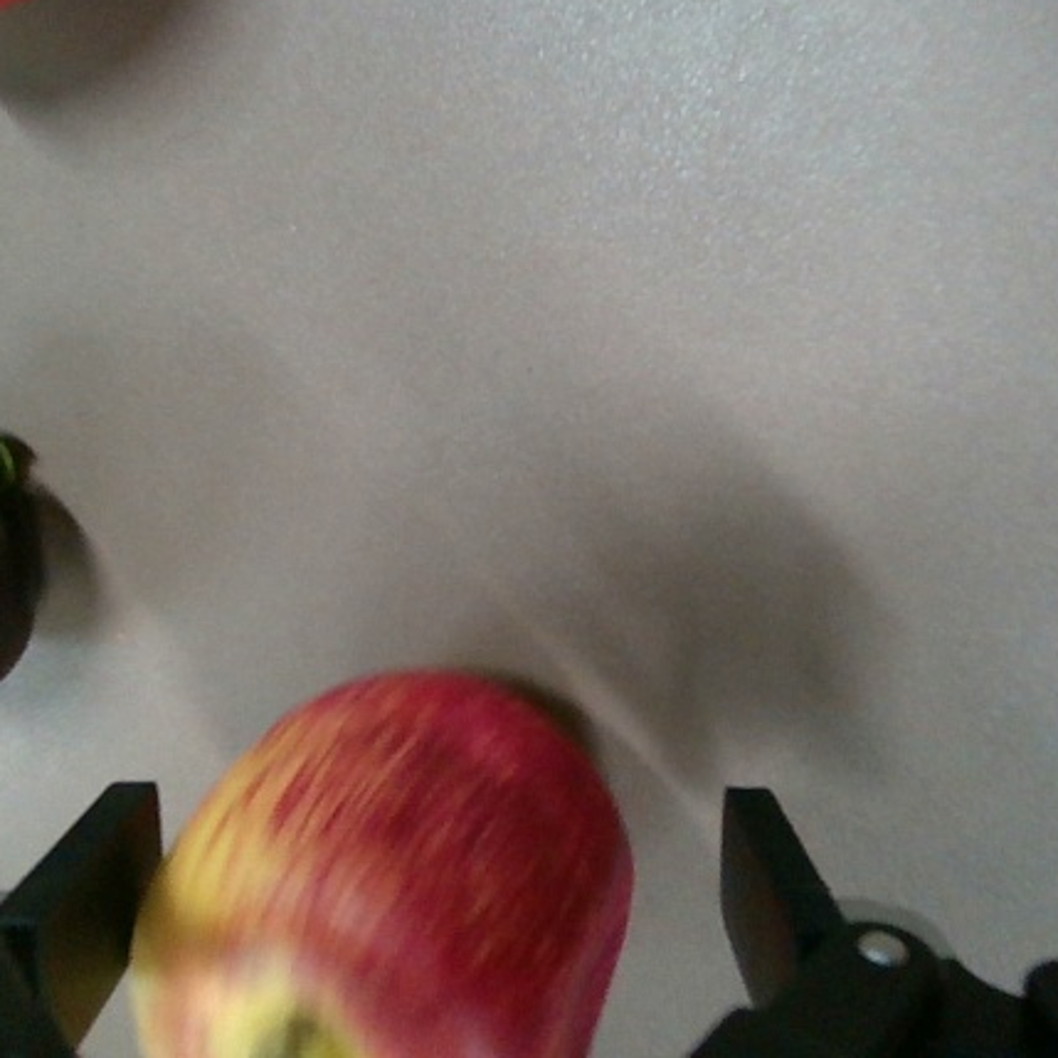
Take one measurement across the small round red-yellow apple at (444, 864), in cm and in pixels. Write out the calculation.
Actual size ≈ 6.5 cm
Edge pixels: (164, 864), (630, 864)
Size in the image = 630 - 164 = 466 px
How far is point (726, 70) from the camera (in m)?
0.14
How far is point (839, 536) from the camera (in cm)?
14.9
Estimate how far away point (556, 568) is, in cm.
16.7
